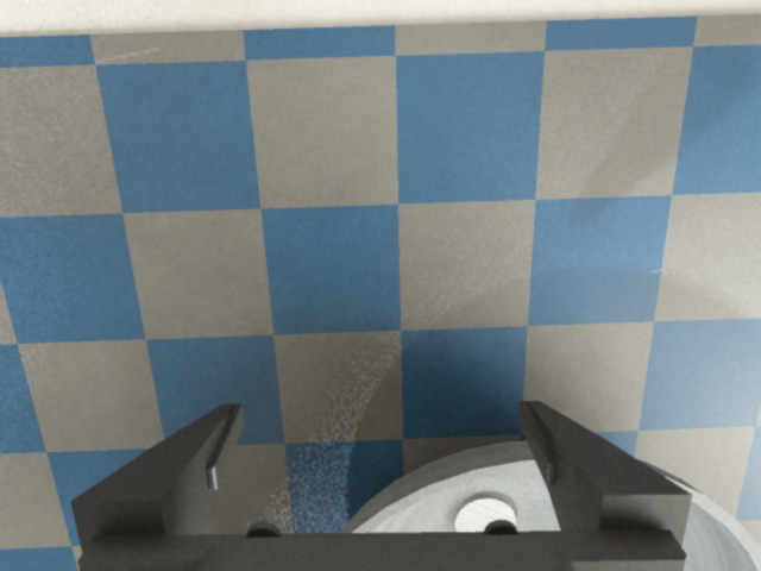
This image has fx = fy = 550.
the coin at (482,513) fingertip range: 8 cm.
sideways alignment to the spot at pixel (63,372): Left: 10 cm.
wrist-cam vertical offset from the gripper axis to the spot at pixel (265,39): Up: 8 cm.
